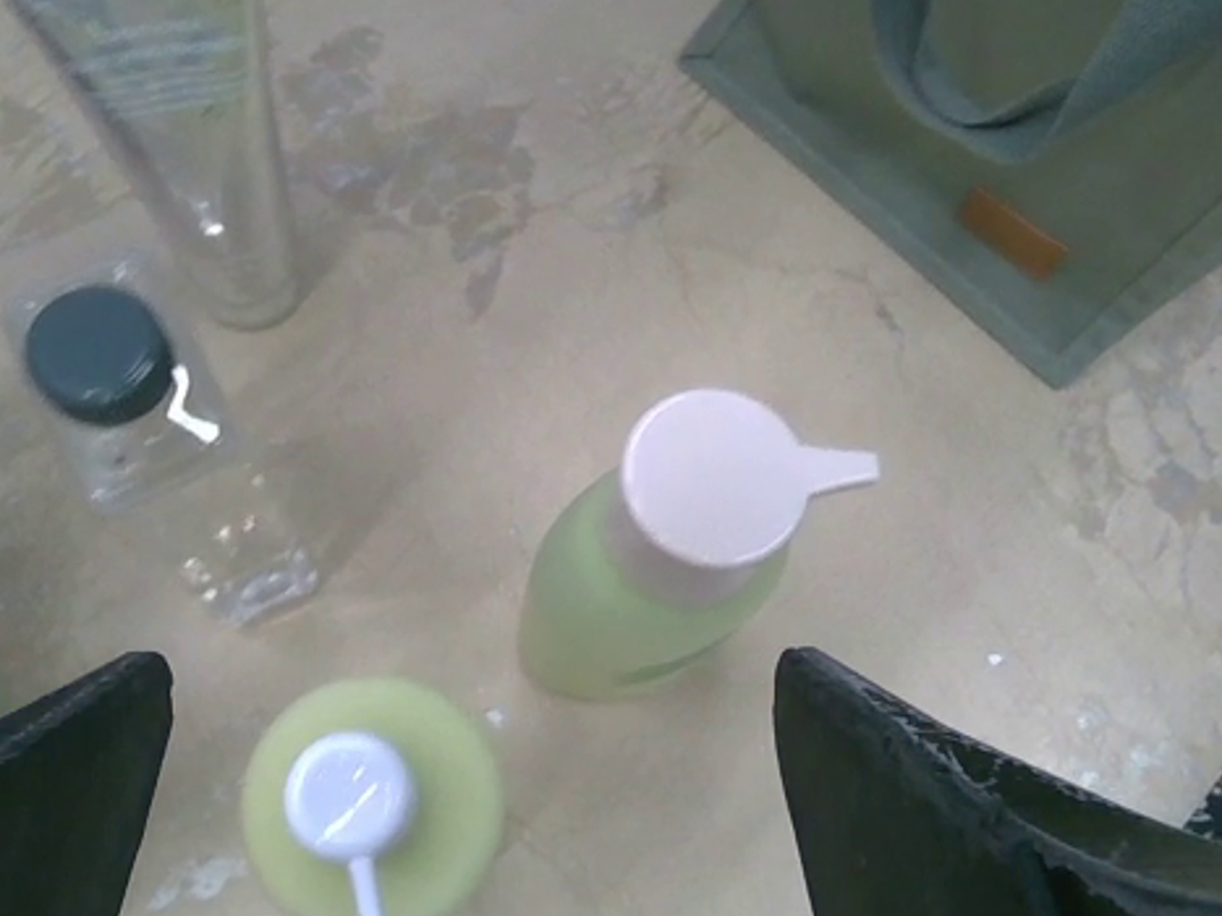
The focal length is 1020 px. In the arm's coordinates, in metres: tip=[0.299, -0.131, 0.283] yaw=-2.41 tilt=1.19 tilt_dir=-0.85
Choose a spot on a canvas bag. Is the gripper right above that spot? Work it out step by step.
Canvas bag: pixel (1063, 77)
Where the gripper would land: (480, 779)
Error right in the picture ~ 0.195 m
Error up in the picture ~ 0.225 m
Picture right, in the arm's axes = (cos(yaw), sin(yaw)) = (cos(-2.41), sin(-2.41)) = (-0.744, -0.668)
Picture up, in the arm's axes = (-sin(yaw), cos(yaw)) = (0.668, -0.744)
Move = error right * picture right + error up * picture up = 0.195 * (-0.744, -0.668) + 0.225 * (0.668, -0.744) = (0.005, -0.298) m
Goal = tip + move = (0.299, -0.131) + (0.005, -0.298) = (0.304, -0.429) m
Length of the move = sqrt(0.005**2 + (-0.298)**2) = 0.298 m
Lined up (within 0.02 m)? 0.298 >= 0.02, so no
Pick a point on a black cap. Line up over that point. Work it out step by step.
Black cap: pixel (98, 349)
Where the gripper would land: (480, 779)
Error right in the picture ~ -0.097 m
Error up in the picture ~ 0.100 m
Picture right, in the arm's axes = (cos(yaw), sin(yaw)) = (cos(-2.41), sin(-2.41)) = (-0.744, -0.668)
Picture up, in the arm's axes = (-sin(yaw), cos(yaw)) = (0.668, -0.744)
Move = error right * picture right + error up * picture up = -0.097 * (-0.744, -0.668) + 0.100 * (0.668, -0.744) = (0.139, -0.010) m
Goal = tip + move = (0.299, -0.131) + (0.139, -0.010) = (0.438, -0.141) m
Length of the move = sqrt(0.139**2 + (-0.010)**2) = 0.139 m
Lined up to begin with (within 0.02 m)? 0.139 >= 0.02, so no
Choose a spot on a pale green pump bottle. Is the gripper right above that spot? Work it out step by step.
Pale green pump bottle: pixel (660, 561)
Where the gripper would land: (480, 779)
Error right in the picture ~ 0.046 m
Error up in the picture ~ 0.048 m
Picture right, in the arm's axes = (cos(yaw), sin(yaw)) = (cos(-2.41), sin(-2.41)) = (-0.744, -0.668)
Picture up, in the arm's axes = (-sin(yaw), cos(yaw)) = (0.668, -0.744)
Move = error right * picture right + error up * picture up = 0.046 * (-0.744, -0.668) + 0.048 * (0.668, -0.744) = (-0.002, -0.066) m
Goal = tip + move = (0.299, -0.131) + (-0.002, -0.066) = (0.297, -0.197) m
Length of the move = sqrt((-0.002)**2 + (-0.066)**2) = 0.066 m
Lined up (within 0.02 m)? 0.066 >= 0.02, so no
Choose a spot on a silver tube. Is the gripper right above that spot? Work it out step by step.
Silver tube: pixel (142, 11)
Where the gripper would land: (480, 779)
Error right in the picture ~ -0.102 m
Error up in the picture ~ 0.214 m
Picture right, in the arm's axes = (cos(yaw), sin(yaw)) = (cos(-2.41), sin(-2.41)) = (-0.744, -0.668)
Picture up, in the arm's axes = (-sin(yaw), cos(yaw)) = (0.668, -0.744)
Move = error right * picture right + error up * picture up = -0.102 * (-0.744, -0.668) + 0.214 * (0.668, -0.744) = (0.219, -0.091) m
Goal = tip + move = (0.299, -0.131) + (0.219, -0.091) = (0.518, -0.222) m
Length of the move = sqrt(0.219**2 + (-0.091)**2) = 0.237 m
Lined up (within 0.02 m)? 0.237 >= 0.02, so no
